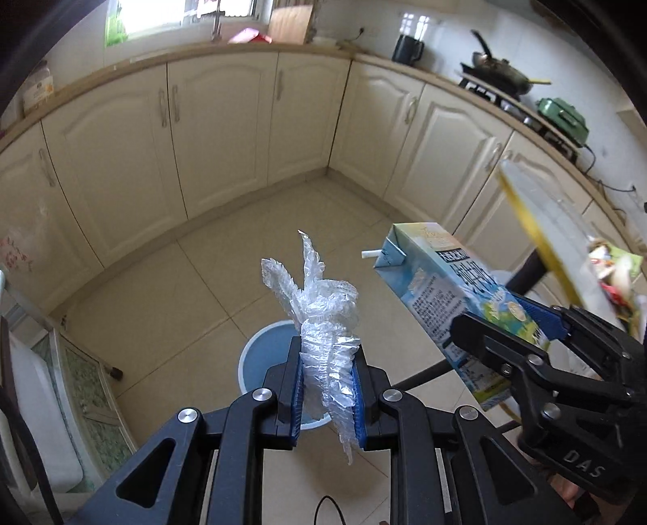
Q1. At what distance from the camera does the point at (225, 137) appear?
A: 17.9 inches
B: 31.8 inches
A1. B

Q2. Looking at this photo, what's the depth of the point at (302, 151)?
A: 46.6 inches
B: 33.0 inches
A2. A

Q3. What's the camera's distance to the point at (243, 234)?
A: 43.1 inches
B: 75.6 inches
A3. A

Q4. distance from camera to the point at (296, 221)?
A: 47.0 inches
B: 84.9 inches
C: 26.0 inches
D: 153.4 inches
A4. A

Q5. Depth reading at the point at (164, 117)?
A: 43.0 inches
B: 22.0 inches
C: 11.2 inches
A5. B

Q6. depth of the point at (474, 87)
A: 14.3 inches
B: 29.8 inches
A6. B

